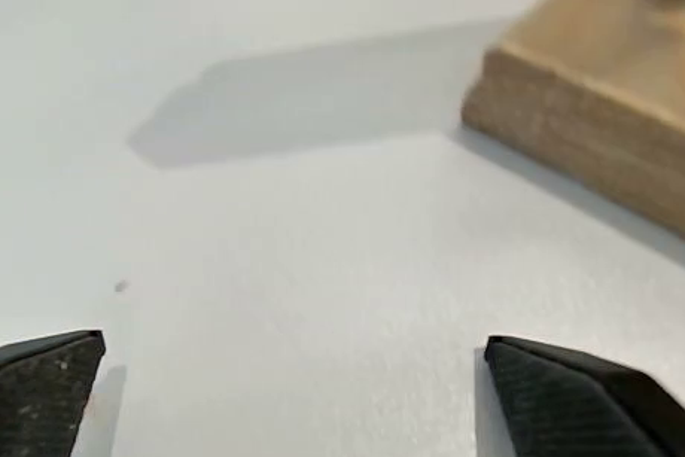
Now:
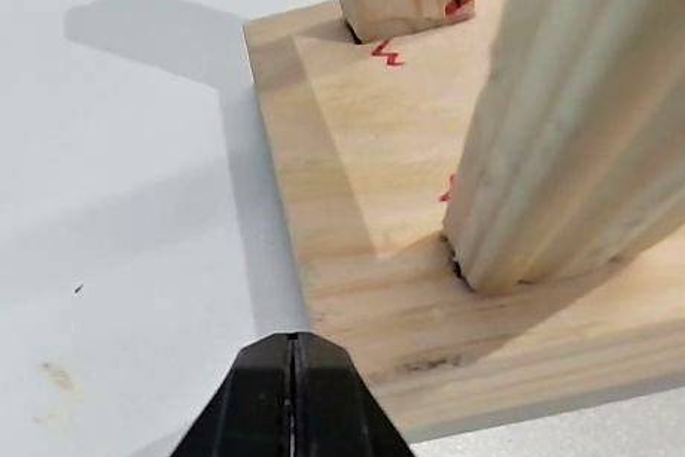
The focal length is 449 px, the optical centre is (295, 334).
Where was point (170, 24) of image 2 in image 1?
out of view
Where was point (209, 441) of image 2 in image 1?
on the gripper
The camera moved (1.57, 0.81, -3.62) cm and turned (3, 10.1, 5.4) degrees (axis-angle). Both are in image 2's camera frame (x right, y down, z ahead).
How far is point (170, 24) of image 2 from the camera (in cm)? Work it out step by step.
Match in image 1: out of view, so can't triangulate
Estimated depth ≈ 20.7 cm
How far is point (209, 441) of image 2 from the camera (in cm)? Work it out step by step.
Match in image 1: it moves with the camera, so can't triangulate
Estimated depth ≈ 6.5 cm
